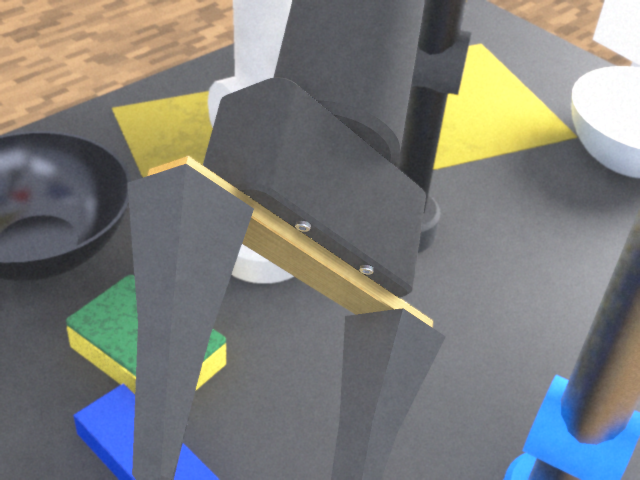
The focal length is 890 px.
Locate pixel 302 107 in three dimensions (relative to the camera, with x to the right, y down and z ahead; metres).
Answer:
(-0.006, -0.043, 0.289)

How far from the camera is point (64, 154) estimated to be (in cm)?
83.9

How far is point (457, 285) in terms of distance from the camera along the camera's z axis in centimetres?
81.0

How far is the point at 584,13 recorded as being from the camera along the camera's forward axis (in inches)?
127.33

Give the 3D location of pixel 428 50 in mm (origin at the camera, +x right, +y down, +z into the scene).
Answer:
(85, -149, 699)

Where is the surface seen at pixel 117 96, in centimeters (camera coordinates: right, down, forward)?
(-22.7, -16.1, 99.3)

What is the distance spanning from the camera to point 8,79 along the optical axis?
266.3 centimetres

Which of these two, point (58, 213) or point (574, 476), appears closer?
point (574, 476)

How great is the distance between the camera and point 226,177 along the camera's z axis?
27.8 cm

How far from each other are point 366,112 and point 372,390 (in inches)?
3.81

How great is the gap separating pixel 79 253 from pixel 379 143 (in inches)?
18.55

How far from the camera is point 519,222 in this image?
2.893 ft

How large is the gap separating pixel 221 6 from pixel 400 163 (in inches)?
96.62

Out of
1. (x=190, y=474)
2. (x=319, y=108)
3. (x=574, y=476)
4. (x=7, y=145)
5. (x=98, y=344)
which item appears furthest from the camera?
(x=7, y=145)

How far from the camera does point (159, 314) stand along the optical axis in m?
0.25

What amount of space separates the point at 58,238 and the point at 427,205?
343 mm

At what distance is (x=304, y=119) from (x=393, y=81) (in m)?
0.04

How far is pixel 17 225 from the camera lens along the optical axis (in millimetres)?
822

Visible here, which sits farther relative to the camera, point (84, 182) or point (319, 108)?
point (84, 182)

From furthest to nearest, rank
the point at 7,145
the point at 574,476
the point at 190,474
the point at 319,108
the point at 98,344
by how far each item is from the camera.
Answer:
1. the point at 7,145
2. the point at 98,344
3. the point at 190,474
4. the point at 574,476
5. the point at 319,108

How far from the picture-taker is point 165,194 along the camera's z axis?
0.838 feet

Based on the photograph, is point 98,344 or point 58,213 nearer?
point 98,344

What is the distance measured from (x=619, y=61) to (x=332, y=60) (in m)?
2.92
